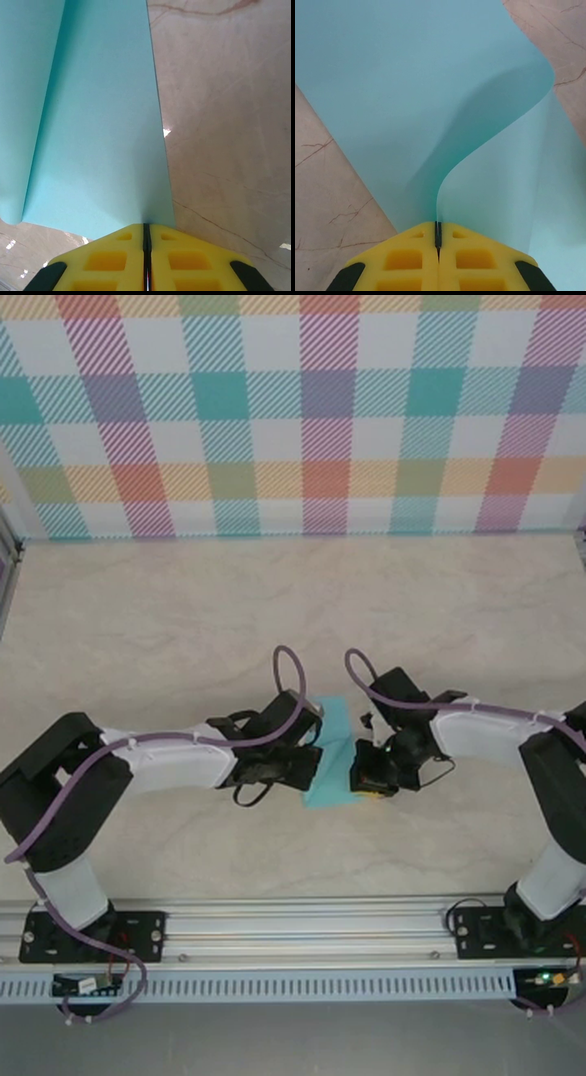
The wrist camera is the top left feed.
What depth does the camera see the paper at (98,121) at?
77 mm
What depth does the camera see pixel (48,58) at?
68 mm
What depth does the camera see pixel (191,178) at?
71 mm
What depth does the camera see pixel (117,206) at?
94 mm
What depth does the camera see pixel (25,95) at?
72 mm
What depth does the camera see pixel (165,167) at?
74 mm
